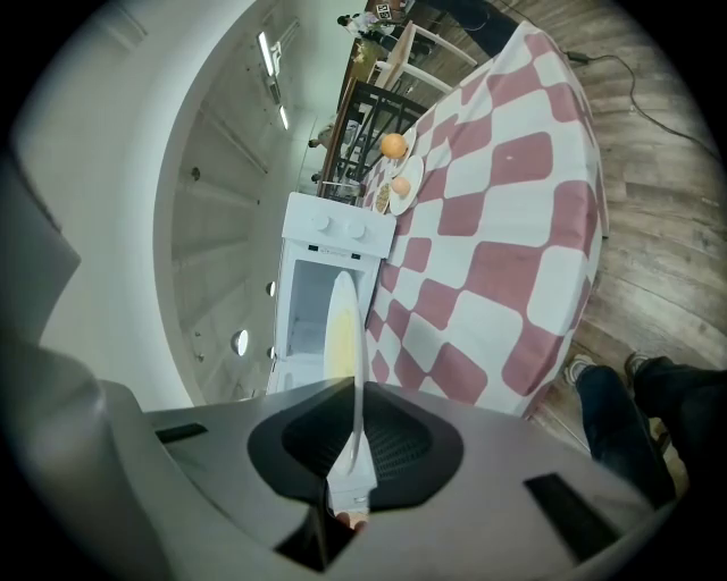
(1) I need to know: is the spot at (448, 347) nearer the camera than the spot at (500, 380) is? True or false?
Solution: False.
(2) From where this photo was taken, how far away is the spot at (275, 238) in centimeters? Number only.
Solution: 403.1
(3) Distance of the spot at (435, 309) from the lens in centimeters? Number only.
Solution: 24.3
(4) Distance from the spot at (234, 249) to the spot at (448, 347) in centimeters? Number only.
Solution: 427.5
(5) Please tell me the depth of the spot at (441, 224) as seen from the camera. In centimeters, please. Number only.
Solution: 25.2
